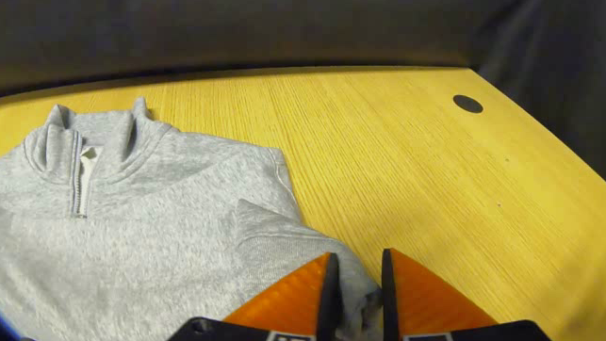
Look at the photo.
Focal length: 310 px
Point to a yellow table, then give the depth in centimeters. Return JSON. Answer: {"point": [499, 199], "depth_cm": 27}
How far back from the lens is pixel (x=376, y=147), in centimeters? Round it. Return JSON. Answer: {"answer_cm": 31}
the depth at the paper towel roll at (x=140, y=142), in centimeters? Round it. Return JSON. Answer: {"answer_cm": null}
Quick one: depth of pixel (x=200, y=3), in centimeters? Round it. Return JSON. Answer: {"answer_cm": 28}
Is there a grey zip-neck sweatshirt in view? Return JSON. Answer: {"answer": true}
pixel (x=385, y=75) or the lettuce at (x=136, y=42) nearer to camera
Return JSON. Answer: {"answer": null}
